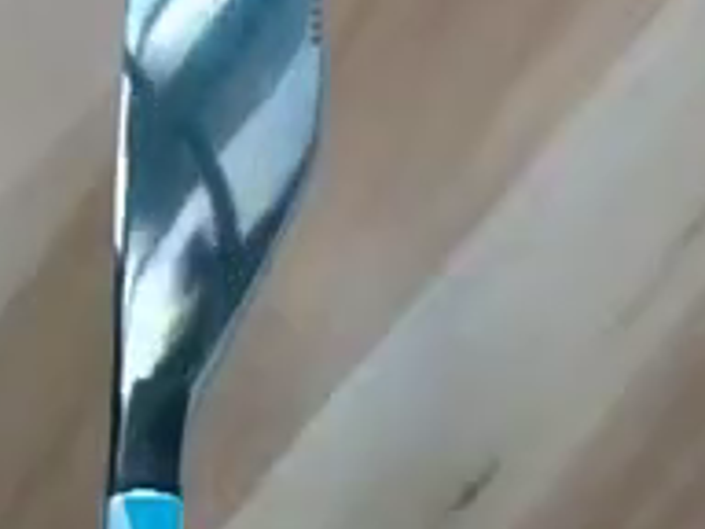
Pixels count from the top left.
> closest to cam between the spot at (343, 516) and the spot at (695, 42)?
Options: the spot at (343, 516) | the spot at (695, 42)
the spot at (343, 516)
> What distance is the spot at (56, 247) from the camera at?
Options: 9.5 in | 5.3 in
5.3 in
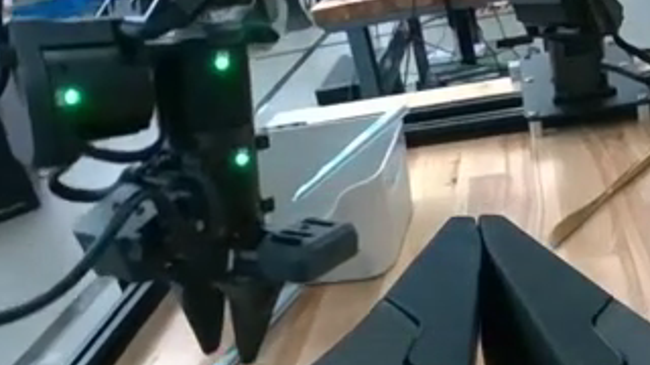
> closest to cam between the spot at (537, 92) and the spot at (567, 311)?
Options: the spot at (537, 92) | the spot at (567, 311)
the spot at (567, 311)
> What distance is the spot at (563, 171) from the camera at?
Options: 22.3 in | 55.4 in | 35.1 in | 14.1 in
22.3 in
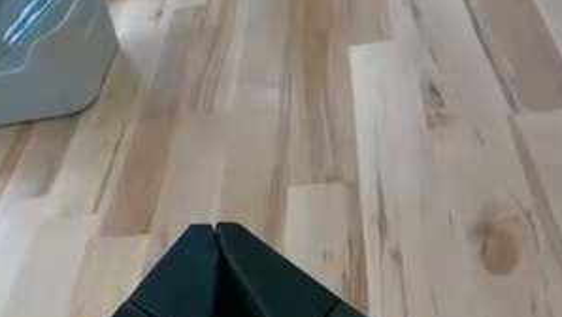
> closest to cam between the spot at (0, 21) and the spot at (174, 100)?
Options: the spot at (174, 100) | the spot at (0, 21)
the spot at (174, 100)
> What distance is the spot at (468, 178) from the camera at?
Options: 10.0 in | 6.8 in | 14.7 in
14.7 in
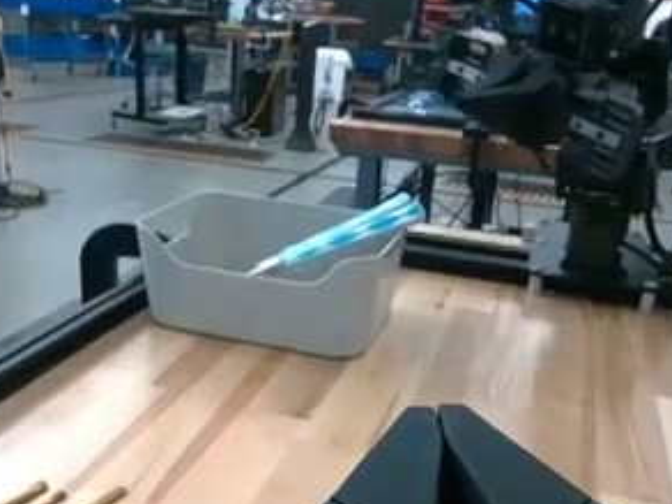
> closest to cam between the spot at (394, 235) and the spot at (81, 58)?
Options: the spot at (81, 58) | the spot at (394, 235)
the spot at (394, 235)
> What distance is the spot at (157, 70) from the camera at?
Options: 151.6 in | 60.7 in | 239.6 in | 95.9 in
239.6 in
